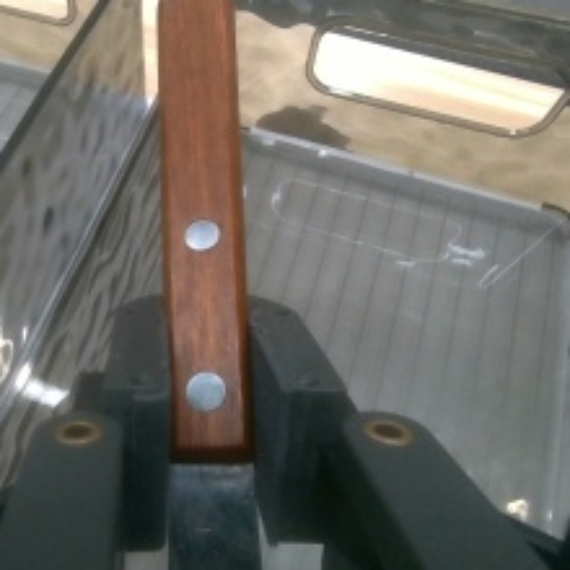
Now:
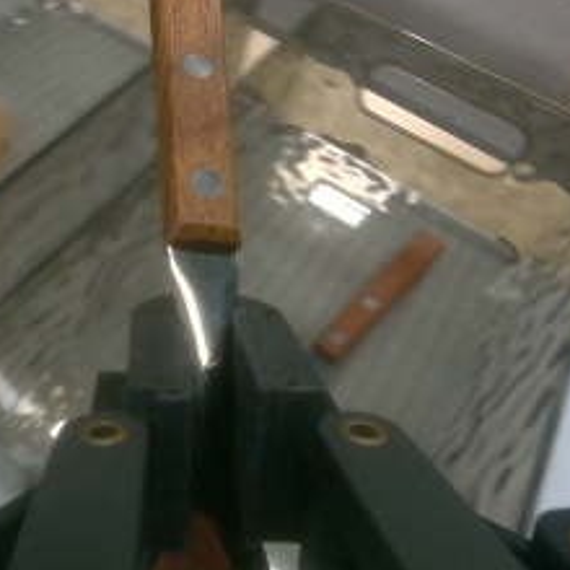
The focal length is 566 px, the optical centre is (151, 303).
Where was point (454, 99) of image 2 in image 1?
[450, 49]
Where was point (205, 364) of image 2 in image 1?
moved
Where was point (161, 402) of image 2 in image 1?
on the gripper
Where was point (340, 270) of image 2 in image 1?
[352, 323]
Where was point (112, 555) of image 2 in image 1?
on the gripper
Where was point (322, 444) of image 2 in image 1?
on the gripper
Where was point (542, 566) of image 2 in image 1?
on the gripper
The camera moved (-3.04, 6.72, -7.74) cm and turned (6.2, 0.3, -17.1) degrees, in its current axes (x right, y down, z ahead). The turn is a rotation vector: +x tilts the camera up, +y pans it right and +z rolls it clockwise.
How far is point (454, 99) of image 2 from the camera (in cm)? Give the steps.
In image 1: (450, 49)
Lens distortion: small
With the camera's turn undone = (450, 49) rotated by (-6.2, -0.3, 17.1) degrees = (487, 213)
Disparity in y = 213 - 99 = 114 px
Pixels from centre = 213 - 303 = -90 px
Depth = (focal length * move down - pixels from centre * move ahead) / disparity = (566 * 6.72 - (-90) * (-7.74)) / 114 = (3803.52 - 696.6) / 114 = 3106.92 / 114 = 27.3 cm
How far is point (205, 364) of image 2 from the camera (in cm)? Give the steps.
In image 1: it moved, so can't triangulate
Depth by eye: about 8.8 cm
